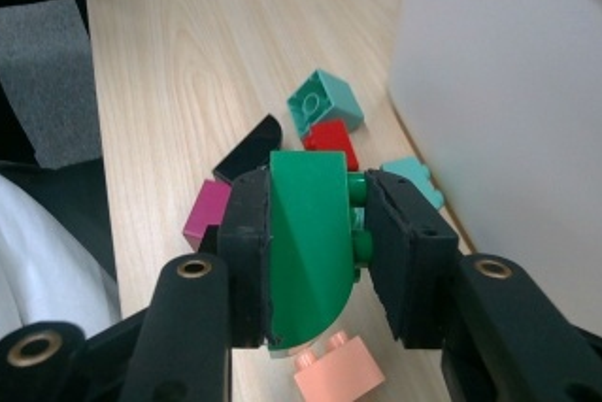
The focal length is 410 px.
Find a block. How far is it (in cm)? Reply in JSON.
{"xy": [323, 102], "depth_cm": 24.5}
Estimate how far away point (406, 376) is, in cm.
18.6
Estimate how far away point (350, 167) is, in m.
0.211
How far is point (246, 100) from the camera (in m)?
0.277
